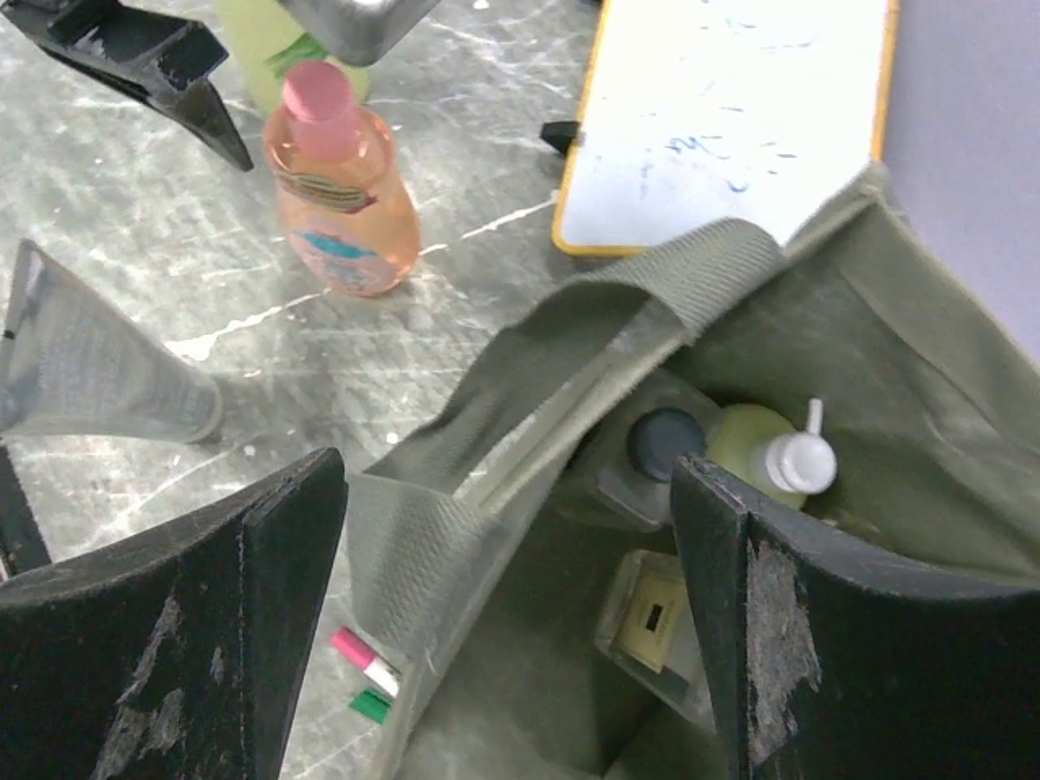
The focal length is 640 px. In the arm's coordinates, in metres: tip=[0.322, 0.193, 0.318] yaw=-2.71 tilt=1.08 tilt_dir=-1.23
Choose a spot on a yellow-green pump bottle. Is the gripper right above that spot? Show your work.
Yellow-green pump bottle: pixel (764, 455)
Going straight down, the gripper lands at: (504, 465)
Error right in the image ≈ 0.153 m
Error up in the image ≈ 0.015 m
Image right, in the arm's axes = (cos(yaw), sin(yaw)) = (cos(-2.71), sin(-2.71)) = (-0.908, -0.418)
Image up, in the arm's axes = (-sin(yaw), cos(yaw)) = (0.418, -0.908)
Move = error right × image right + error up × image up = 0.153 × (-0.908, -0.418) + 0.015 × (0.418, -0.908) = (-0.133, -0.078) m
New position = tip + move = (0.322, 0.193) + (-0.133, -0.078) = (0.189, 0.115) m
Length of the move = √((-0.133)² + (-0.078)²) = 0.154 m
Lined up (within 0.02 m)? 0.154 ≥ 0.02, so no
